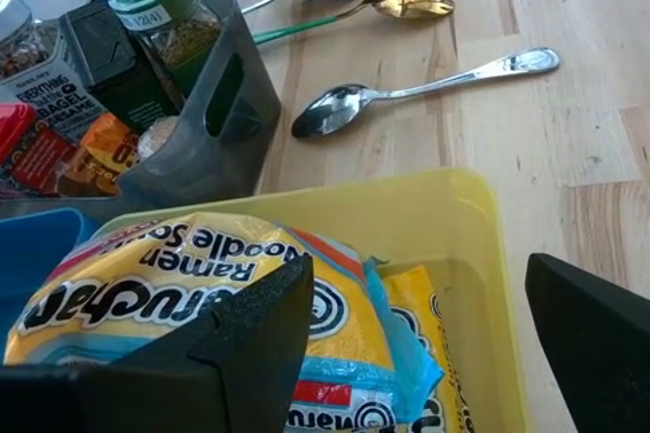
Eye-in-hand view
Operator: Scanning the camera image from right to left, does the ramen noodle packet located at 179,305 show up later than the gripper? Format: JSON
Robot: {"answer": "yes"}
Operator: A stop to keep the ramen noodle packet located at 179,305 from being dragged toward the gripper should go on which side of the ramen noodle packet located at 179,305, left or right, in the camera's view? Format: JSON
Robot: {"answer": "right"}
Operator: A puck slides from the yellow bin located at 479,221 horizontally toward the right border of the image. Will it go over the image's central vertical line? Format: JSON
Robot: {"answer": "no"}
